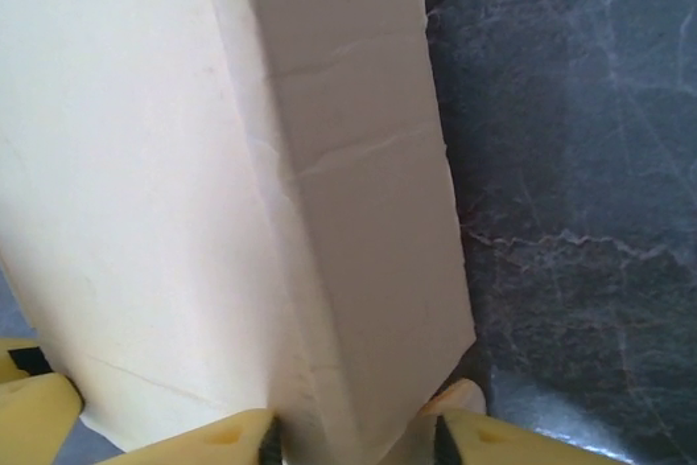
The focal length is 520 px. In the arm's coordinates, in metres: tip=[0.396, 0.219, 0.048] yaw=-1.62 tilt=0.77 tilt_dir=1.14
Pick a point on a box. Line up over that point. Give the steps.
Box: at (103, 164)
Where the gripper would land: (361, 433)
Offset right in the image ≈ -0.047 m
Offset up in the image ≈ 0.048 m
Image right, in the arm's axes = (cos(yaw), sin(yaw)) = (cos(-1.62), sin(-1.62)) = (-0.049, -0.999)
Image up, in the arm's axes = (-sin(yaw), cos(yaw)) = (0.999, -0.049)
Move = offset right × image right + offset up × image up = -0.047 × (-0.049, -0.999) + 0.048 × (0.999, -0.049) = (0.050, 0.045) m
New position = tip + move = (0.396, 0.219) + (0.050, 0.045) = (0.446, 0.264) m
Distance to move = √(0.050² + 0.045²) = 0.067 m
Lined up already (within 0.02 m)? 0.067 ≥ 0.02, so no
